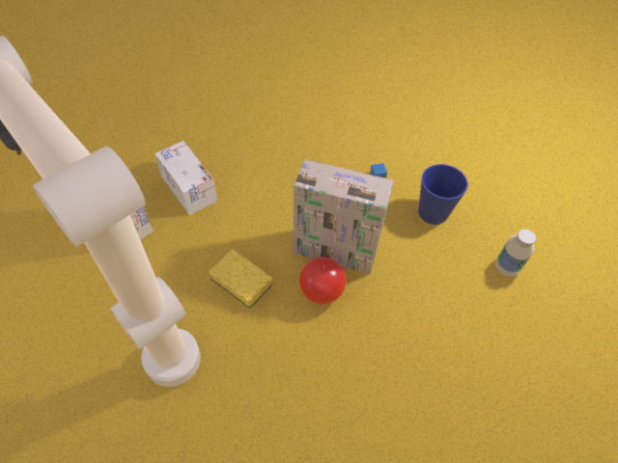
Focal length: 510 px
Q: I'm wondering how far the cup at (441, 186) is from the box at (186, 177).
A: The straight-line distance between the box at (186, 177) and the cup at (441, 186) is 19.9 in.
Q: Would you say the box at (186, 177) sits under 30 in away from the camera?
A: no
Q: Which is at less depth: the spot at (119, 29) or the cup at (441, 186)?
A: Comparing the spot at (119, 29) and the cup at (441, 186), the smaller distance from the camera belongs to the cup at (441, 186).
